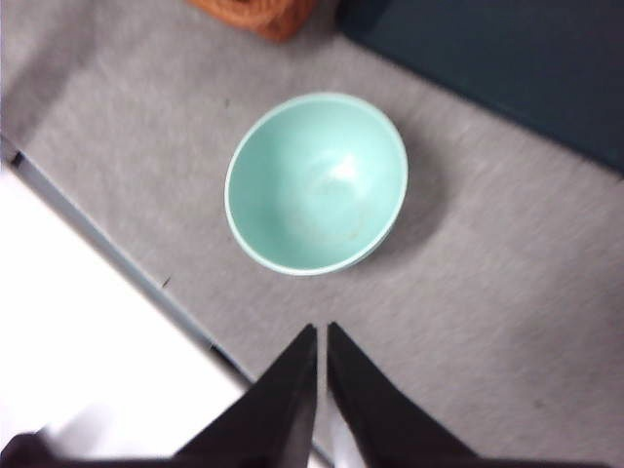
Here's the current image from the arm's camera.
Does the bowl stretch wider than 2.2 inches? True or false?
True
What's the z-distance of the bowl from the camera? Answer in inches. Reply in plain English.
Estimated at 13.1 inches.
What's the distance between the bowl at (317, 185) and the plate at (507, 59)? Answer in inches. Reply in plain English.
~6.5 inches
